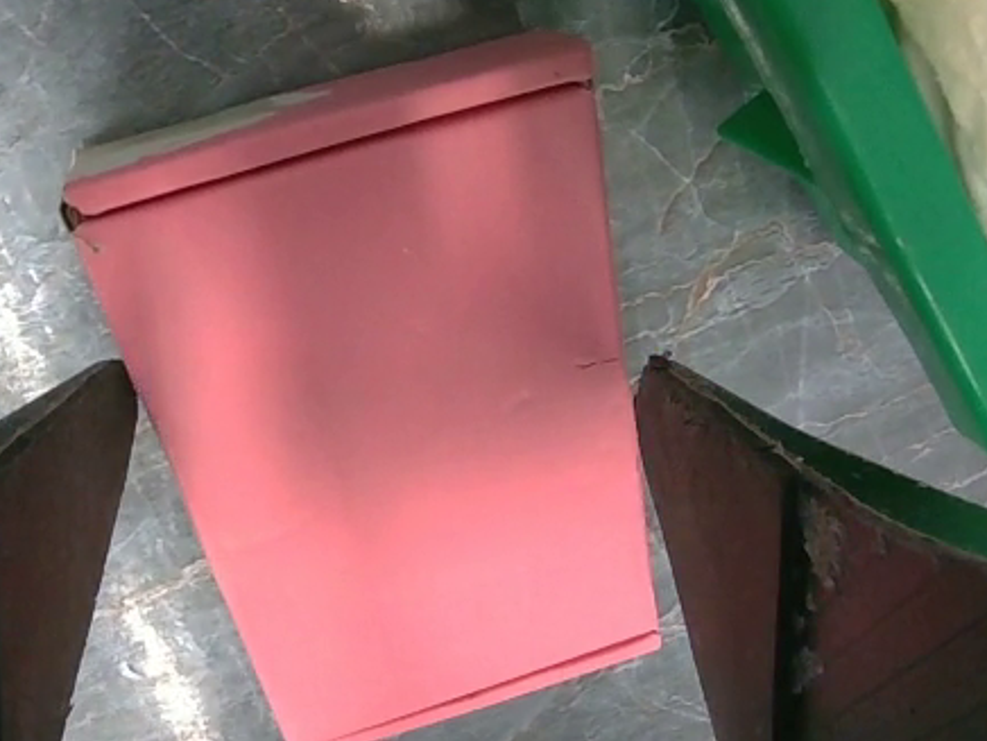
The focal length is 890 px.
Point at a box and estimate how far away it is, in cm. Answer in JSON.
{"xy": [352, 275], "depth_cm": 13.9}
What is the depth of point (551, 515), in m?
0.17
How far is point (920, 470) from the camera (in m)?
0.21
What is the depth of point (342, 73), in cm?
15.2
